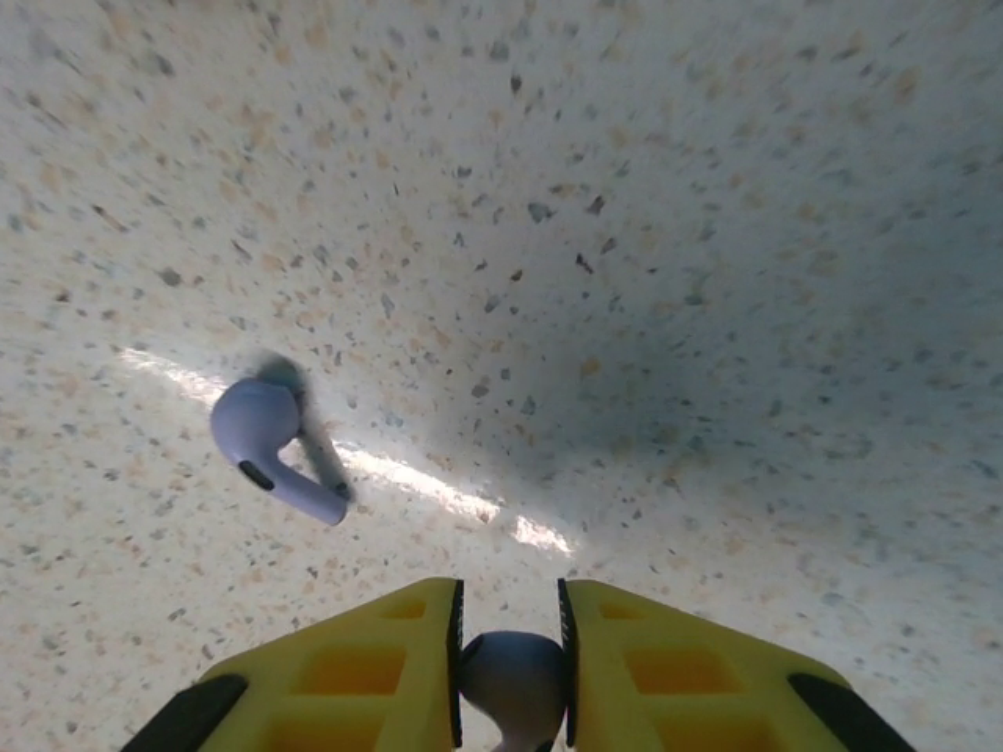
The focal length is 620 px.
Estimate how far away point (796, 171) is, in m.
0.102
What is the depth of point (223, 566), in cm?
13.4
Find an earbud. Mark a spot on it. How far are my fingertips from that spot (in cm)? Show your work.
Where the fingertips would meet: pixel (512, 610), depth ≈ 9.3 cm
Earbud: pixel (256, 415), depth ≈ 11.2 cm
Ahead = object depth - fingertip depth = 11.2 - 9.3 = 1.9 cm
Right of the fingertips ≈ -4.7 cm
Down from the fingertips ≈ -2.8 cm
Distance = sqrt(ahead^2 + right^2 + down^2) = sqrt(1.9^2 + (-4.7)^2 + (-2.8)^2) = 5.8 cm
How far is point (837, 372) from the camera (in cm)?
11.2
